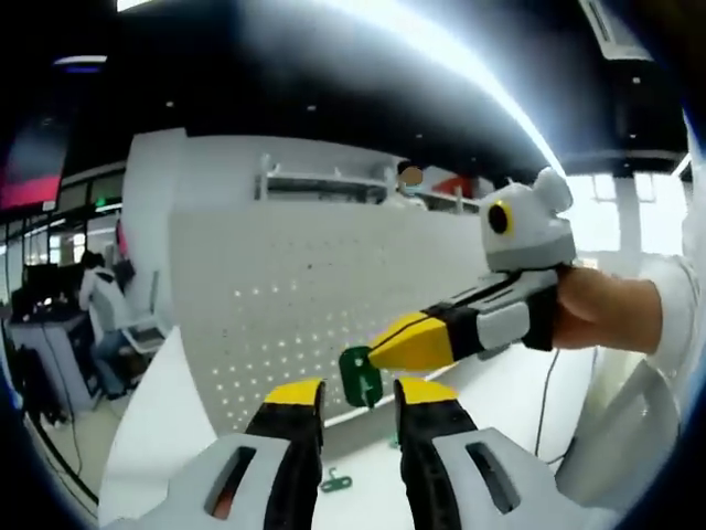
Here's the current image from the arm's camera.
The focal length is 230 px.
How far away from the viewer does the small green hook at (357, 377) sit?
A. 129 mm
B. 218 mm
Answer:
A
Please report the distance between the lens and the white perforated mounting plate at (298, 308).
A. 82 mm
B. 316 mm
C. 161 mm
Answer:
B
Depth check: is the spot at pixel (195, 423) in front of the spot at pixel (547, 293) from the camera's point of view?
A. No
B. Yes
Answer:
A
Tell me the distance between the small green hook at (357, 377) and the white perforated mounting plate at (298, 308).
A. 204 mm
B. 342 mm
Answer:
A
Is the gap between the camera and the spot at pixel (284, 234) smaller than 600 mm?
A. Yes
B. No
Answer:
A
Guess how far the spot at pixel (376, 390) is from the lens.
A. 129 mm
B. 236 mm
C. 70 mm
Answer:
A
